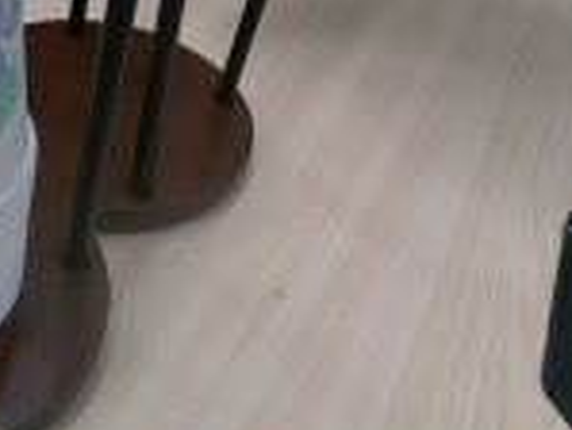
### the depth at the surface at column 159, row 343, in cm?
It's roughly 23.0 centimeters from the lens.

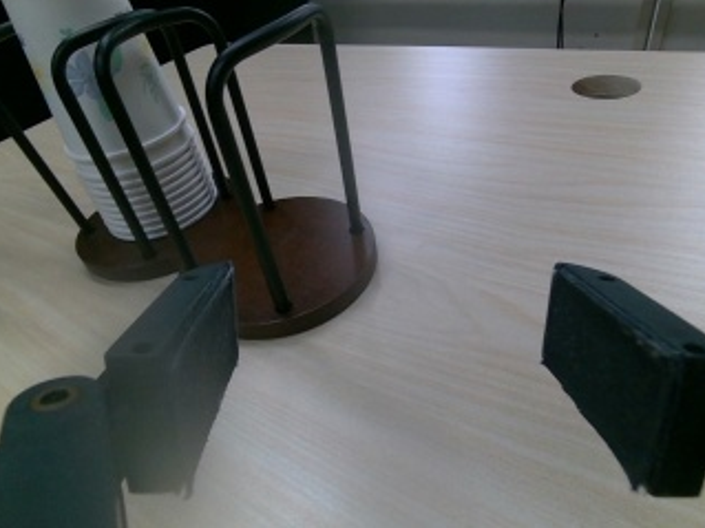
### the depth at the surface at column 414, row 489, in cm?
It's roughly 16.2 centimeters from the lens.

